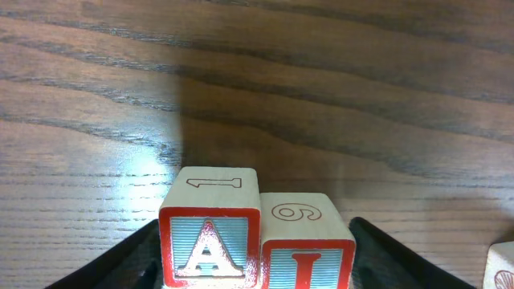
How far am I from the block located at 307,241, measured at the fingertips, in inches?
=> 0.9 inches
